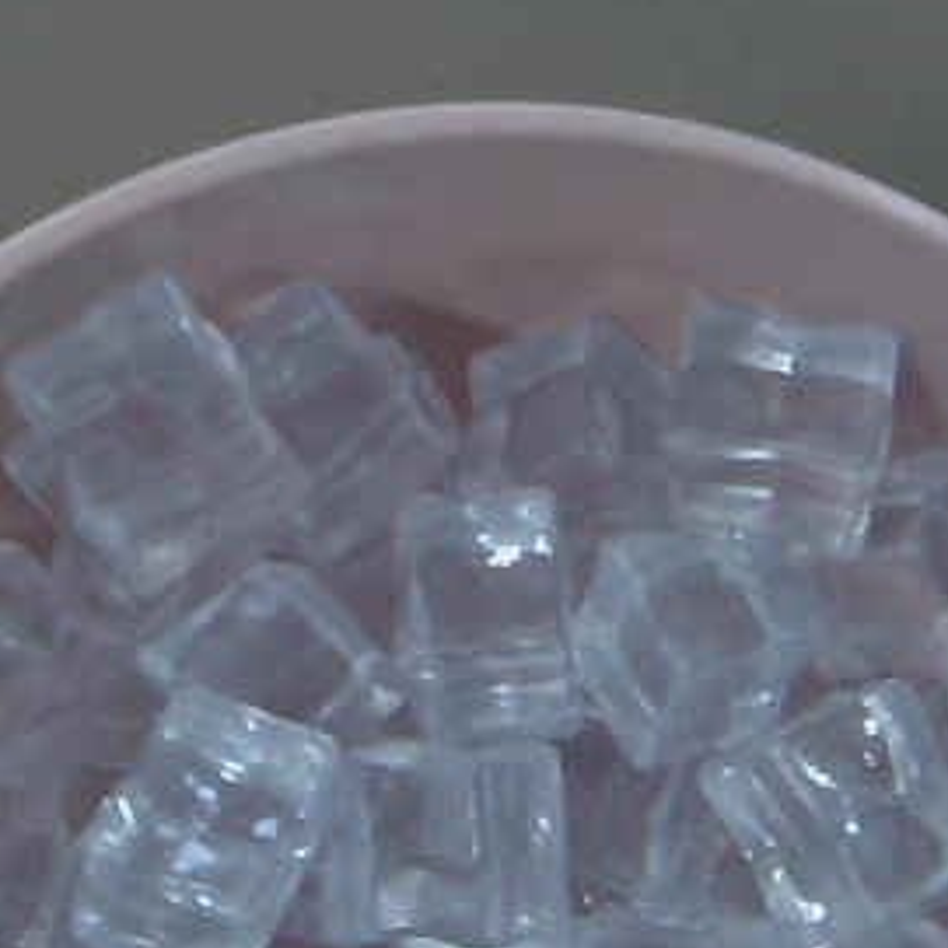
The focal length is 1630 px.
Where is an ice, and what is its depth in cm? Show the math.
Pixel: (484, 645)
Opposite edges: (476, 494), (493, 735)
Apparent size = √((493 - 476)² + (735 - 494)²) = 242 px
Physical size ≈ 2.9 cm
Depth = focal length · physical size / apparent size = 1630 · 2.9 / 242 = 19.5 cm
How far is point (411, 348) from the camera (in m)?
0.21
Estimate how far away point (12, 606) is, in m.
0.18
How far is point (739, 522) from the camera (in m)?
0.20
